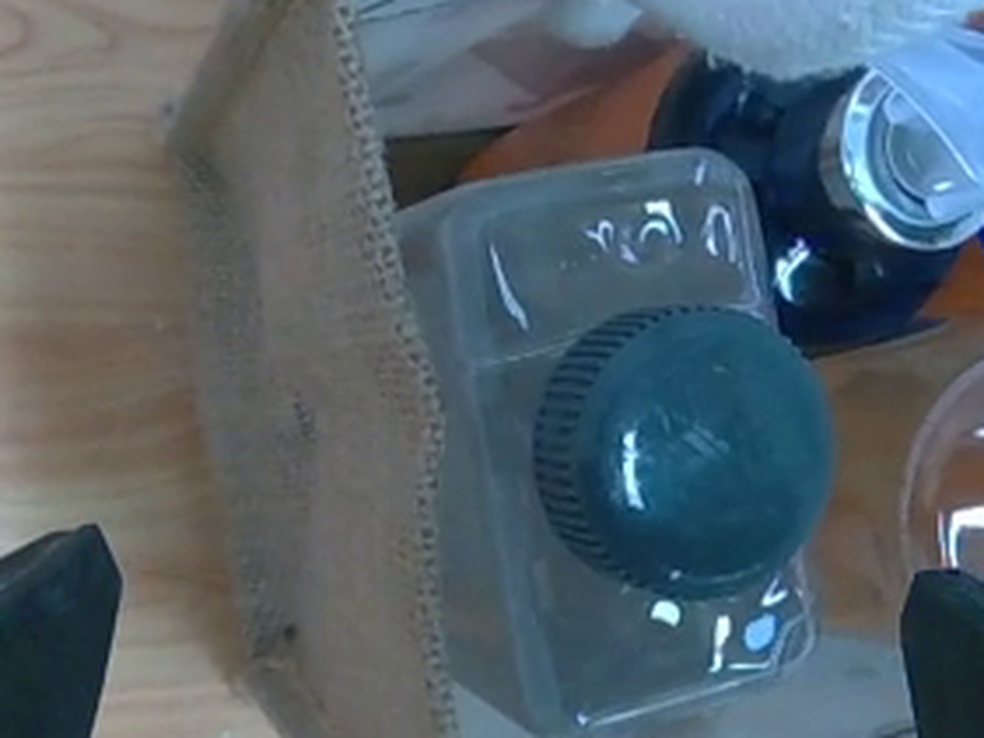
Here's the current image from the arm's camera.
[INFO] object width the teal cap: 3.6 centimetres.
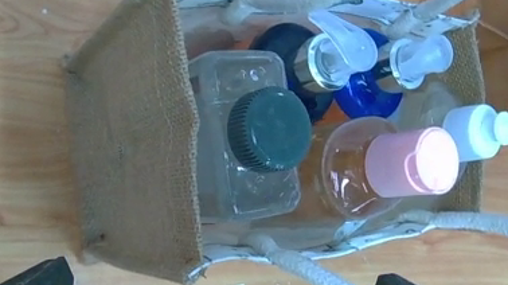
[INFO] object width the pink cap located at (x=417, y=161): 2.8 centimetres.
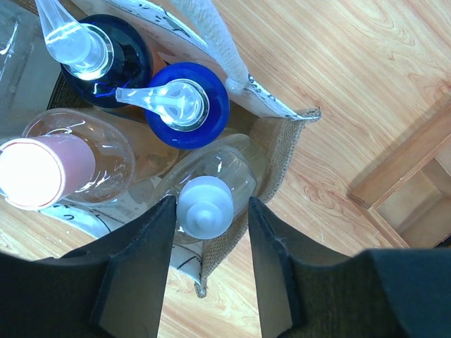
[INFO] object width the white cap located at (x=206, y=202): 2.8 centimetres.
